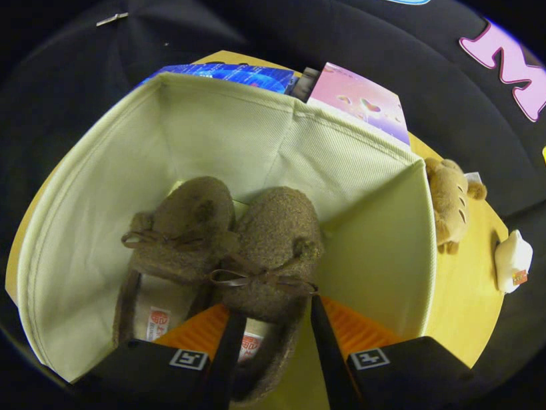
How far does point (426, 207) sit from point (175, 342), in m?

0.156 m

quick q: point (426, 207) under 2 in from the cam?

no

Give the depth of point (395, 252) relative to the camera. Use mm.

122 mm

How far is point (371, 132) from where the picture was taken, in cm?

12.1 cm

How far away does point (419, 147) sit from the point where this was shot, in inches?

16.5 in

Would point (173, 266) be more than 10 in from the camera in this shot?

no

